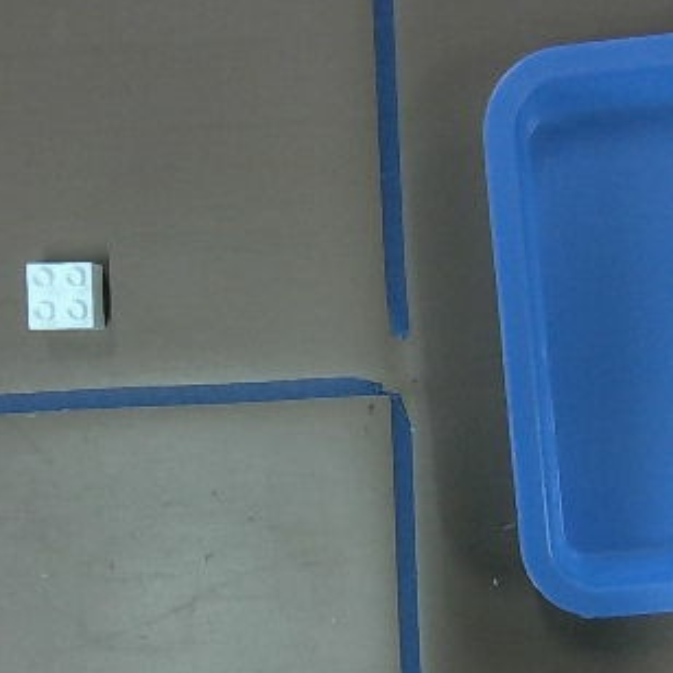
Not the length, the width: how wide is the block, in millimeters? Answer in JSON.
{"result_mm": 37}
